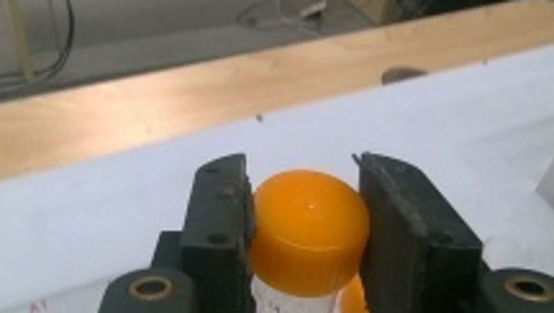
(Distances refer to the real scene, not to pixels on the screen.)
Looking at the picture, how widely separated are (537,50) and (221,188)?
1.478 ft

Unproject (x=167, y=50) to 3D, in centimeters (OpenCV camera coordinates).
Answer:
(-34.2, -32.8, 174.2)

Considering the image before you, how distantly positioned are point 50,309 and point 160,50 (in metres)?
1.571

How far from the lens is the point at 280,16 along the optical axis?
1991mm

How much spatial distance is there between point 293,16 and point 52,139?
5.650 ft

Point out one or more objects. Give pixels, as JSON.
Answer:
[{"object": "clear graduated tube", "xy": [306, 234]}]

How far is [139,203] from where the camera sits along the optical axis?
295 millimetres

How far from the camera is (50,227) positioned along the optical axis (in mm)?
276

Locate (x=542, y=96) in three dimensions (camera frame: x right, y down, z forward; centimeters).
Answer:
(19.3, -4.3, 42.0)

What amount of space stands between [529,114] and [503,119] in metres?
0.023

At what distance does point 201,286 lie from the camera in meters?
0.076

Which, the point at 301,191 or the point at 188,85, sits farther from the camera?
the point at 188,85

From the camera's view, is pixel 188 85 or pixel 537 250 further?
pixel 188 85

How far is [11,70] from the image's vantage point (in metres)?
1.568

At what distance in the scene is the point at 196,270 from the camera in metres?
0.076

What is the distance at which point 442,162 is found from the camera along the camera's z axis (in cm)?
35.0

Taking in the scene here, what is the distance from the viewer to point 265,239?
93 millimetres
